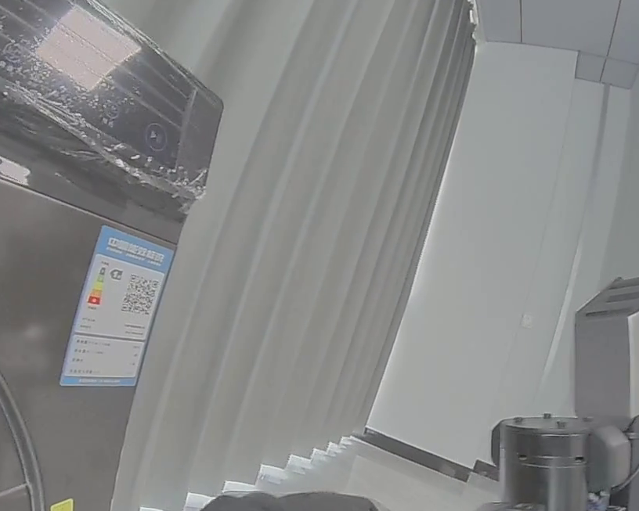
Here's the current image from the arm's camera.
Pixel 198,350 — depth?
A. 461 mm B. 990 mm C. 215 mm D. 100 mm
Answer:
B
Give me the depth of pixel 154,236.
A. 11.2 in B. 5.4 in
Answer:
A
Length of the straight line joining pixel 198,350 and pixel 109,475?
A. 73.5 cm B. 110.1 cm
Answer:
A
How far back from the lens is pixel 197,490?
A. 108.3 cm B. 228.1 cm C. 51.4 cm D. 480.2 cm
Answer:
A
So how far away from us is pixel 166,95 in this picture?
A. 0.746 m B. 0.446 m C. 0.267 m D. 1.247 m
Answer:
C
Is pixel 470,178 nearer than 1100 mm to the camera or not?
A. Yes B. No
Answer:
B
